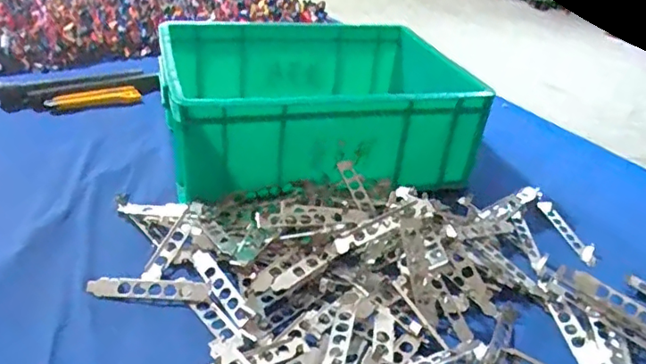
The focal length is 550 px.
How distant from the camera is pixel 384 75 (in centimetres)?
95.8

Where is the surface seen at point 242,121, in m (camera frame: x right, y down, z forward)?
(-0.092, -0.069, 0.632)

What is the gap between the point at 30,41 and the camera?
1.049 m

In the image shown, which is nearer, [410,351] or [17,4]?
[410,351]

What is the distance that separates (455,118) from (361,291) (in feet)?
0.922

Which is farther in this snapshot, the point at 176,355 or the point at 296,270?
the point at 296,270

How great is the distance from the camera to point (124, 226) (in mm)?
649

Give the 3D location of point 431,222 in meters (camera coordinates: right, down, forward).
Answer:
(0.119, 0.045, 0.606)

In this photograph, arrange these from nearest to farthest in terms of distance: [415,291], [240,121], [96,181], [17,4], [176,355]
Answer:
[176,355] → [415,291] → [240,121] → [96,181] → [17,4]

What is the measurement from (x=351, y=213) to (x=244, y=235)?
0.397 ft

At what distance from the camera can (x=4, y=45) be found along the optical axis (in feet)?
3.337

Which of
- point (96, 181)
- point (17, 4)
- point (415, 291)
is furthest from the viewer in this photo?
point (17, 4)

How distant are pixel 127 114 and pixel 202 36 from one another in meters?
0.186

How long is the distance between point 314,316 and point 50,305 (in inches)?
9.98

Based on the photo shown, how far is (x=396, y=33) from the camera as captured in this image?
3.016 ft

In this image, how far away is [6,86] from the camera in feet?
2.916

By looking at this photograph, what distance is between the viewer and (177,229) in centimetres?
61.5

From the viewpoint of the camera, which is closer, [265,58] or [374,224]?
[374,224]

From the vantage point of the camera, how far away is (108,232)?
636 mm

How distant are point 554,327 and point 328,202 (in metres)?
0.268

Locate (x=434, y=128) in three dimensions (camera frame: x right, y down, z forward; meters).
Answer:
(0.143, -0.069, 0.713)

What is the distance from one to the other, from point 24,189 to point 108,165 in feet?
0.348

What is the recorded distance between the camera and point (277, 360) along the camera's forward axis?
483mm
